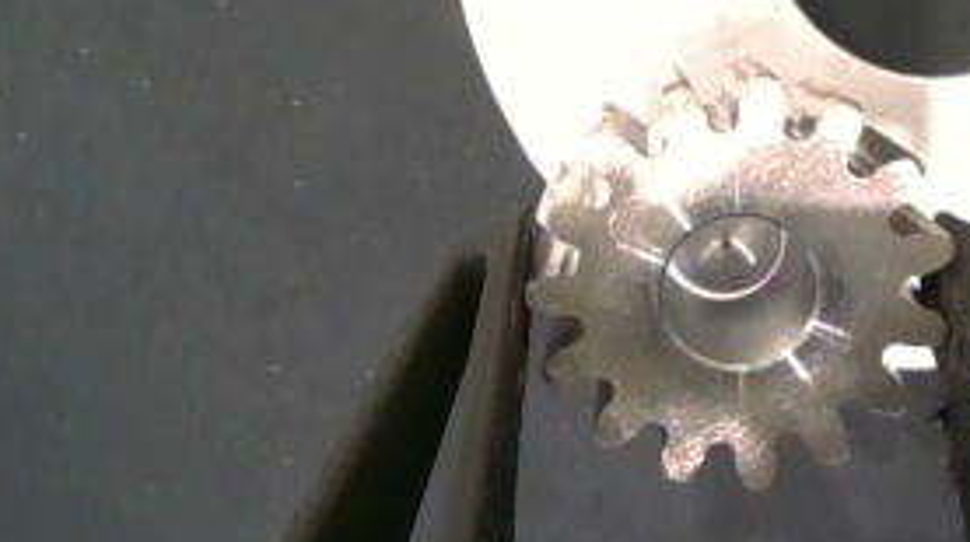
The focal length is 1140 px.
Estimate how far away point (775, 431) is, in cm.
11.5
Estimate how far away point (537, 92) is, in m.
0.165
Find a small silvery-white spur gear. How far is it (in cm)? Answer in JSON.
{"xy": [744, 250], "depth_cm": 11.0}
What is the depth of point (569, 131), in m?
0.166
